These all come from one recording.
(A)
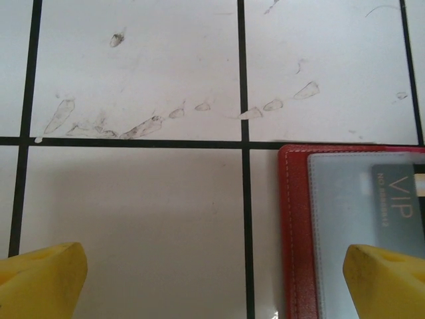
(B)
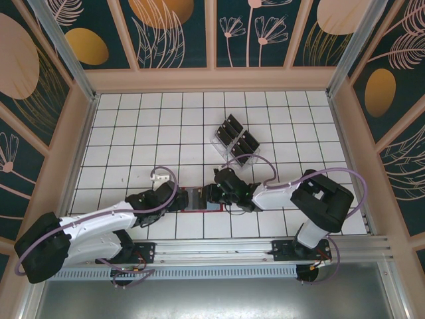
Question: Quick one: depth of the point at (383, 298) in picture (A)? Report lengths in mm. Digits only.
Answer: 74

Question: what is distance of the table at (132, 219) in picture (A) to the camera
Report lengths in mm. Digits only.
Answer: 116

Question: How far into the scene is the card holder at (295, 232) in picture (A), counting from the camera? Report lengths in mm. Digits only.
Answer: 121

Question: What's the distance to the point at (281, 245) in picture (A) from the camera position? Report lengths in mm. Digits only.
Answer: 124

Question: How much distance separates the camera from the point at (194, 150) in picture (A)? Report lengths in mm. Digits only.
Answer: 124

